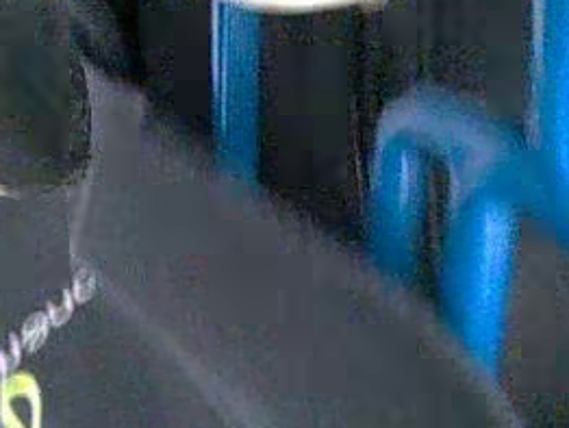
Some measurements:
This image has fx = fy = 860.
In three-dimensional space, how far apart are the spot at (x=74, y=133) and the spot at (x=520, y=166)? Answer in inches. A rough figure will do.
About 2 in.

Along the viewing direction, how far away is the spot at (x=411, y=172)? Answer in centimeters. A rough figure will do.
About 11 cm.

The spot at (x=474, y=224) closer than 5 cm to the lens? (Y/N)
N.

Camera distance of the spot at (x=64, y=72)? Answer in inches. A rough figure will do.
About 4 in.

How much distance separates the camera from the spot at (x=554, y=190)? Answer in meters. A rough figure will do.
About 0.09 m.

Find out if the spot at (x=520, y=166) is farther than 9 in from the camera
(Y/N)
N.

